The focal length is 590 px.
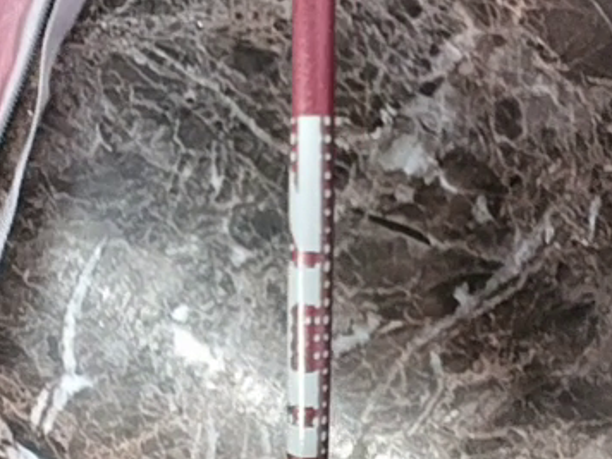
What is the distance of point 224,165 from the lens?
15.7 centimetres

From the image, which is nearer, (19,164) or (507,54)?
(507,54)

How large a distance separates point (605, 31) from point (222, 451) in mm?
160

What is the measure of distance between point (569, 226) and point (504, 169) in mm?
23

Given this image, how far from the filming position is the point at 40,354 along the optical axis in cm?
17.3

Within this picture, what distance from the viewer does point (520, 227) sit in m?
0.146

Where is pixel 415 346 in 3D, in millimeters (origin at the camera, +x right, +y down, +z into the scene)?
(29, 31, 154)

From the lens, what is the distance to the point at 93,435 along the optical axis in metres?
0.173

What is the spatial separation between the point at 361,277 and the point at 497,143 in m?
0.050

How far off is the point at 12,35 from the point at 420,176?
132mm

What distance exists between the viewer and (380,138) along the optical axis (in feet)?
0.491

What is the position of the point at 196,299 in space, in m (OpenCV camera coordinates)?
(-0.030, 0.020, 0.162)

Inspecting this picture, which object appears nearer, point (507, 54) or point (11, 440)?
point (507, 54)

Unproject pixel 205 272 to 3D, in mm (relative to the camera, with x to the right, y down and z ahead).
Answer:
(-28, 12, 161)

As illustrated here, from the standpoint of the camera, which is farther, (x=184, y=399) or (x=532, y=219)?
(x=184, y=399)

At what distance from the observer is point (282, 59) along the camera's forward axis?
0.497 feet

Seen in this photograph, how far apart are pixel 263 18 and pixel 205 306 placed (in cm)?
8.1

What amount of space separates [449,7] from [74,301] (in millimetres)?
137

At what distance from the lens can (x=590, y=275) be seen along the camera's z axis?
144mm

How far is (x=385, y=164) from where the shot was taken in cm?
15.0

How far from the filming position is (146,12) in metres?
0.156
